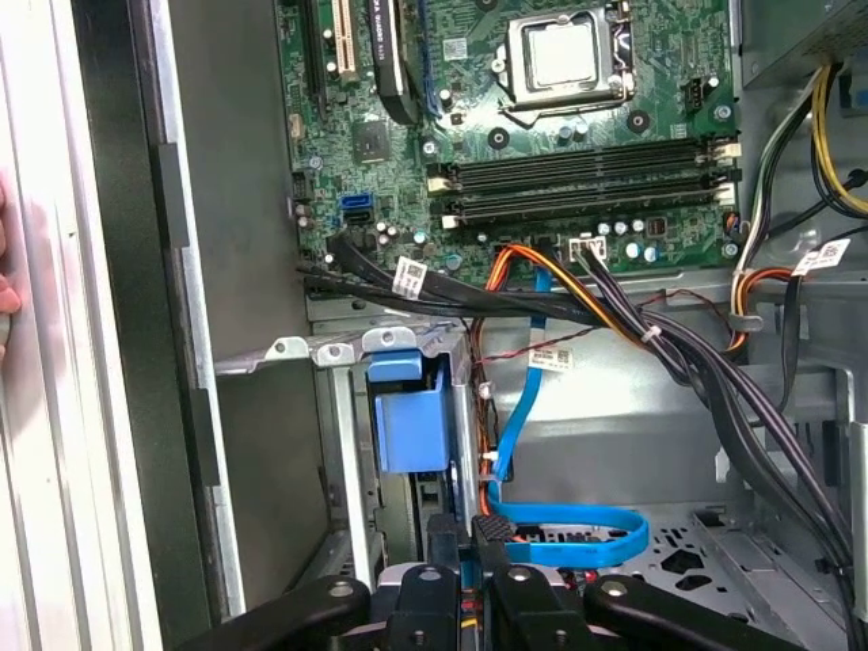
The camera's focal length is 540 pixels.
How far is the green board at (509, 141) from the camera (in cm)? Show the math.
Physical size ≈ 20.7 cm
Opposite edges: (290, 141), (658, 141)
Size in the image = 658 - 290 = 368 px
Depth = focal length * physical size / size in the image = 540 * 20.7 / 368 = 30.4 cm
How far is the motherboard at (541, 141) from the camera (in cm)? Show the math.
Physical size ≈ 24.6 cm
Opposite edges: (289, 141), (737, 141)
Size in the image = 737 - 289 = 448 px
Depth = focal length * physical size / size in the image = 540 * 24.6 / 448 = 29.7 cm
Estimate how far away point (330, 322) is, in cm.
33.5
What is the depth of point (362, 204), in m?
0.31
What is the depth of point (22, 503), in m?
0.38
